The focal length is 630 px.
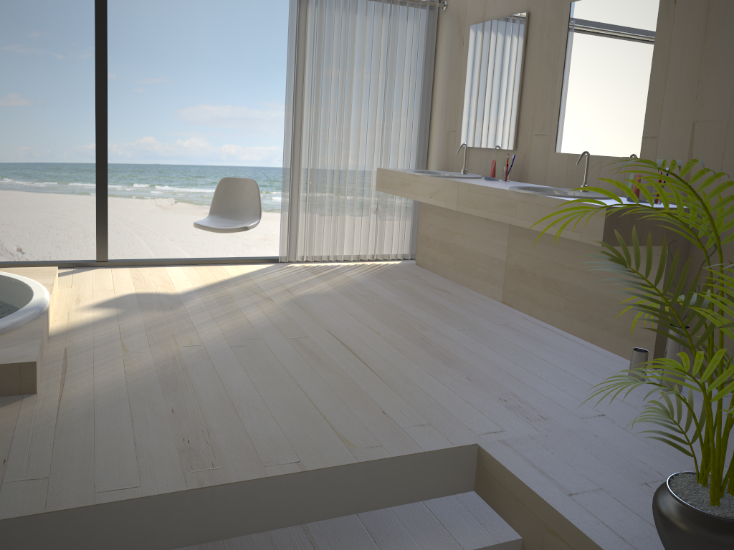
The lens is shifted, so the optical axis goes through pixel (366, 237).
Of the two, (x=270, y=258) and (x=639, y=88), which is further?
(x=270, y=258)

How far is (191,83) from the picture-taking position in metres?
14.1

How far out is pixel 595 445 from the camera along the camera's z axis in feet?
7.20

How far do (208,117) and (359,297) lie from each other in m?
11.3

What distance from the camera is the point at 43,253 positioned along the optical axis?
13519 millimetres

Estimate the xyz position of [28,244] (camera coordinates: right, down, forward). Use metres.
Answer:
(-7.12, 0.16, 13.34)

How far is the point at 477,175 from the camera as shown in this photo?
4.41 m

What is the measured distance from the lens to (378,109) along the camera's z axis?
4.94 m

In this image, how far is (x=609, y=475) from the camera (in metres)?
2.00

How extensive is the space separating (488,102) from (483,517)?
303 cm

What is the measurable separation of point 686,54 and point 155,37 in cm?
1283

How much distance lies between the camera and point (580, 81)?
361 centimetres

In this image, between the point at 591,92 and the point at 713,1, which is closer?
the point at 713,1

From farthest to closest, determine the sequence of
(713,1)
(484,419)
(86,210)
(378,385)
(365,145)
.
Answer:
(86,210)
(365,145)
(713,1)
(378,385)
(484,419)

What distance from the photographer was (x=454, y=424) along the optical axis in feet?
7.52

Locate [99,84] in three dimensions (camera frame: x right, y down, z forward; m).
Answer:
(-1.77, -1.02, 4.21)

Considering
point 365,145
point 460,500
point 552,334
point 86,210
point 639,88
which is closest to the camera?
point 460,500

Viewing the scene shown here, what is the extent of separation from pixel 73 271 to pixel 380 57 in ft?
8.84

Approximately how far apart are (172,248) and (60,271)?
35.0ft

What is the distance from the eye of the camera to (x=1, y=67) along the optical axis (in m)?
12.6

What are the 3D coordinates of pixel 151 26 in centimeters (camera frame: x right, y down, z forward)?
(-464, -454, 1366)

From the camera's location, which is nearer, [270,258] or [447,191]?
[447,191]

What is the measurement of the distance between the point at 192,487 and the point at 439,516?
0.78 m
